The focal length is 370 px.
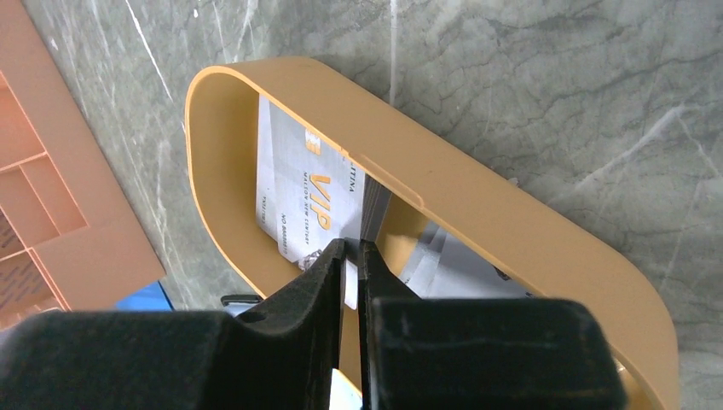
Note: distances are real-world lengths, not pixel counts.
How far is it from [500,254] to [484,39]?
6.5cm

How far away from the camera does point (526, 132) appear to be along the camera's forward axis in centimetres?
11.3

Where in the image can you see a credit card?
(349,286)

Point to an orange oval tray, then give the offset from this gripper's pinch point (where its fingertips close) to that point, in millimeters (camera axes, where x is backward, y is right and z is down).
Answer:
(477, 192), offset (47, 36, -22)

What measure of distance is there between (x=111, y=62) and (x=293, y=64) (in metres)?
0.234

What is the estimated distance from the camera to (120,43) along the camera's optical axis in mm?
259

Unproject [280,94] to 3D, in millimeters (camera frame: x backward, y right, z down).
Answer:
(-114, -27, -33)

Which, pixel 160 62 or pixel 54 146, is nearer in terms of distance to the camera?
pixel 160 62

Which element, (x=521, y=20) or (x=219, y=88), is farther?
(x=219, y=88)

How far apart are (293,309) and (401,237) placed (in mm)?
82

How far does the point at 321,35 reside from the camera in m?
0.147

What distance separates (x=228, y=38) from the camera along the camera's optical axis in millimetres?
183

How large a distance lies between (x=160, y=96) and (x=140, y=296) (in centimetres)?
37.1

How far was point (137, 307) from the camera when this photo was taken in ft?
1.766

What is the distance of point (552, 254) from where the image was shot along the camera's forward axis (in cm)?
9.2

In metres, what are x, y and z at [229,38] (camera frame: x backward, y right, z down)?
(-0.183, -0.069, -0.082)

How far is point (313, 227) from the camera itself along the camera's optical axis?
16.0 cm

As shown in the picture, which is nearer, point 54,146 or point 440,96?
point 440,96

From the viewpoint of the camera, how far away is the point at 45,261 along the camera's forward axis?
13.50 inches
